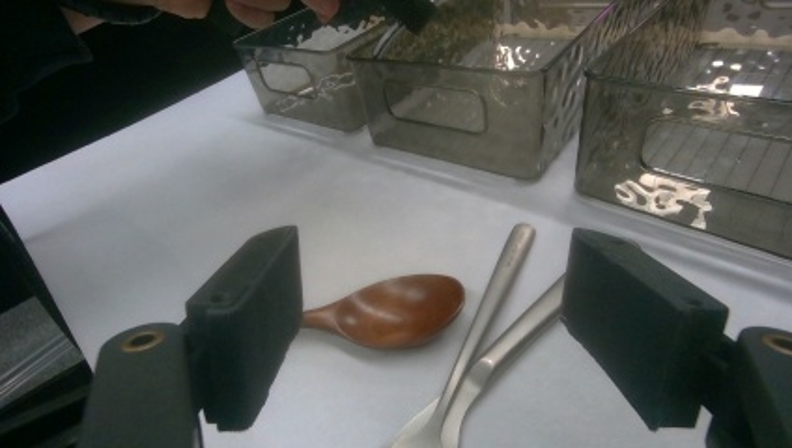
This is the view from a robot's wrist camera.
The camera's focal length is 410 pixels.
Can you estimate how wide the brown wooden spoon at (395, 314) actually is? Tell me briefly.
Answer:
Around 3.3 centimeters across.
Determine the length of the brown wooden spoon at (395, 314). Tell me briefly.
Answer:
8.1 centimeters or so.
